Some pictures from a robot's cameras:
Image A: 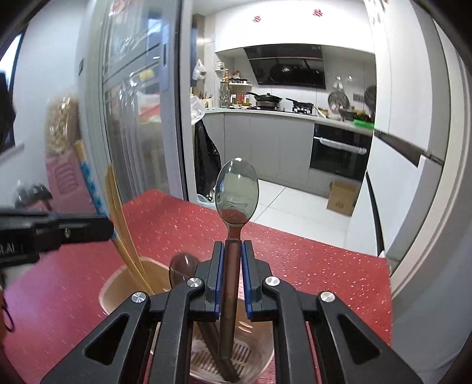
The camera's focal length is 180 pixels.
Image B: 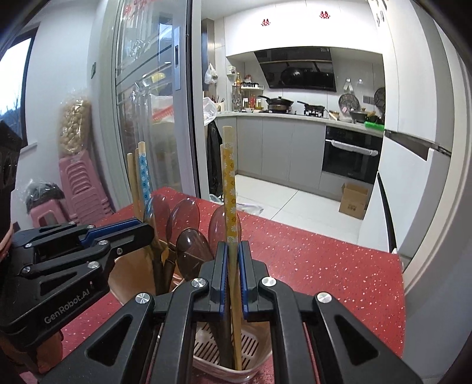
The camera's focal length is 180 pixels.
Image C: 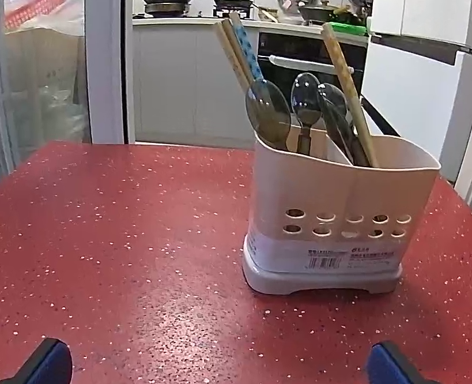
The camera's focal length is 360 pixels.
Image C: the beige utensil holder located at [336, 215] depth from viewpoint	0.271 meters
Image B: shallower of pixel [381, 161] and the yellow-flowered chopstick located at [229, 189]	the yellow-flowered chopstick located at [229, 189]
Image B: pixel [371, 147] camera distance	1.215 meters
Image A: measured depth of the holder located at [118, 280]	0.143 meters
